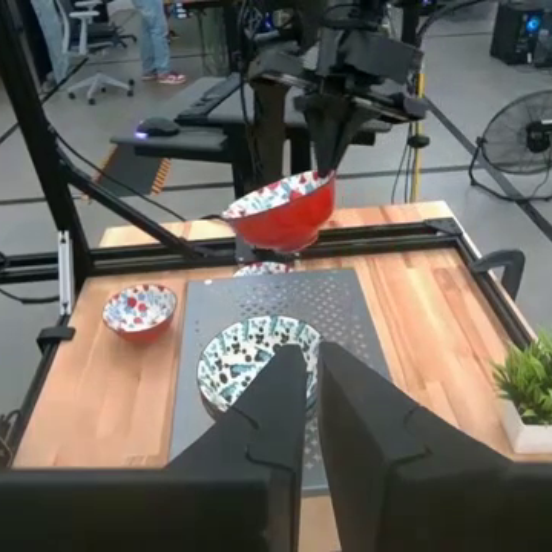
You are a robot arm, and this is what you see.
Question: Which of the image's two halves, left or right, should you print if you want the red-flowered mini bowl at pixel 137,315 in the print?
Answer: left

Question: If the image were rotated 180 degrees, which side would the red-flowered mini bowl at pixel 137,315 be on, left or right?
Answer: right

